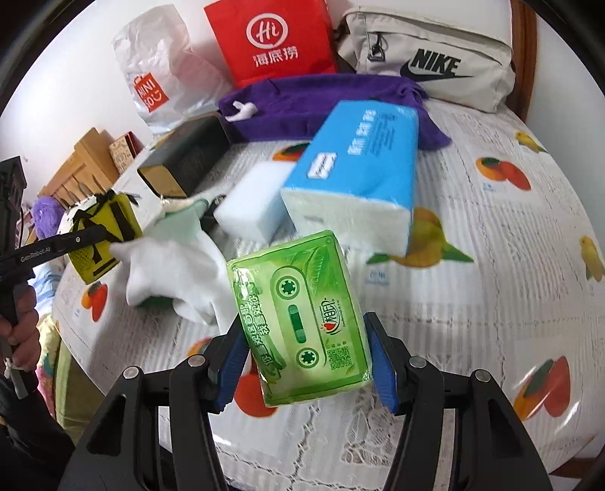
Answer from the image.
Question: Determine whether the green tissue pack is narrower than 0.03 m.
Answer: No.

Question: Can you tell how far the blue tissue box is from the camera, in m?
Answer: 0.138 m.

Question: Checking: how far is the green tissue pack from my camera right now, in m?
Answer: 0.098 m.

